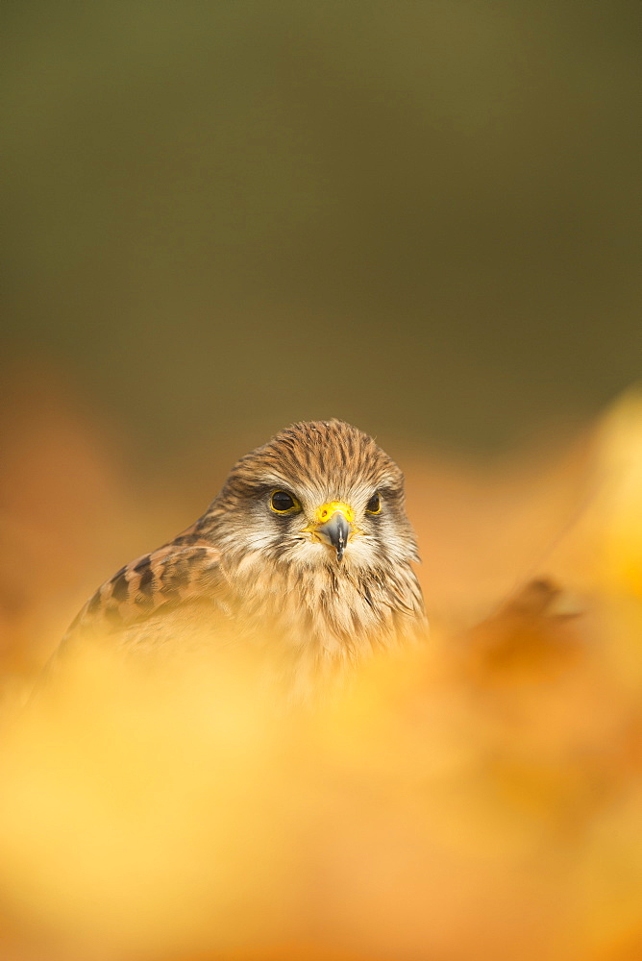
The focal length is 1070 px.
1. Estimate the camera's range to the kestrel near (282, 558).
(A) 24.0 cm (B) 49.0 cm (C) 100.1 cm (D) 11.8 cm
(A) 24.0 cm
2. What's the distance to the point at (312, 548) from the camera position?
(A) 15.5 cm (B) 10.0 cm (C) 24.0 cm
(C) 24.0 cm
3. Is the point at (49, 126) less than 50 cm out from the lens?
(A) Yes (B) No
(A) Yes
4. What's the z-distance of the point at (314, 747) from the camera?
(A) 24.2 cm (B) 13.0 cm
(B) 13.0 cm
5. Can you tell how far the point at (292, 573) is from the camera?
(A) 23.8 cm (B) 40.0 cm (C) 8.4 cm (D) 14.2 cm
(A) 23.8 cm
